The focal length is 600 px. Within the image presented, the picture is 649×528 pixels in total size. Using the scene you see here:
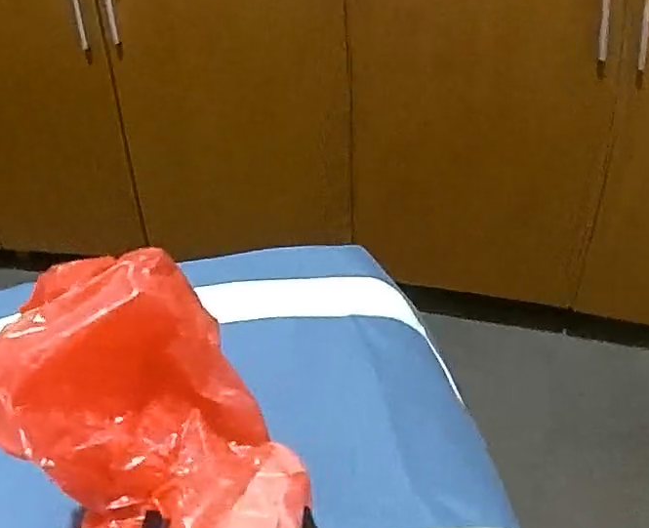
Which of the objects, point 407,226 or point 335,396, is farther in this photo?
point 407,226

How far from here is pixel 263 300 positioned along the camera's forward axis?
250 millimetres

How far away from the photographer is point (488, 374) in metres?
0.93

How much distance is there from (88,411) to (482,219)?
858mm

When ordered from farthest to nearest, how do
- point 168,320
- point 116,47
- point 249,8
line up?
1. point 116,47
2. point 249,8
3. point 168,320

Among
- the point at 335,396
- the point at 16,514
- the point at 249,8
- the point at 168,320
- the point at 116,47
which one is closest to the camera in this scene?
the point at 168,320

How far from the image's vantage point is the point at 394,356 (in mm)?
227

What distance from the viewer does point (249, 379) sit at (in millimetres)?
209

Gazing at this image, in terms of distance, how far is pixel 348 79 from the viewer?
83.8 centimetres

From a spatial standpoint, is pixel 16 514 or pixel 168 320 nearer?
pixel 168 320

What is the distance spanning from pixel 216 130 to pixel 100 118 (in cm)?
21.0

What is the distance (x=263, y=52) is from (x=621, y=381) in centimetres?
76.3

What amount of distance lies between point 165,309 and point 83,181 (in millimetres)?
1013

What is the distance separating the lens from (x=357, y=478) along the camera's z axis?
173 mm

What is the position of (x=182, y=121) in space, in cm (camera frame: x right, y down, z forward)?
(-21.7, -23.3, 92.7)

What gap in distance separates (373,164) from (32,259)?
79.5 centimetres

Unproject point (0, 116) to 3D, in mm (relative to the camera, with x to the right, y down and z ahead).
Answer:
(-580, -300, 979)

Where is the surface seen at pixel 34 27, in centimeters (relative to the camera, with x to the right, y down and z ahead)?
(-45.8, -42.0, 87.1)

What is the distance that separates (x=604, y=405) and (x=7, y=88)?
1.15m

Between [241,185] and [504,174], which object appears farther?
[241,185]

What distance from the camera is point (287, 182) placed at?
953mm

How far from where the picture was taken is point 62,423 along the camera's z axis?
0.11 metres

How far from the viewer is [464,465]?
0.611 ft
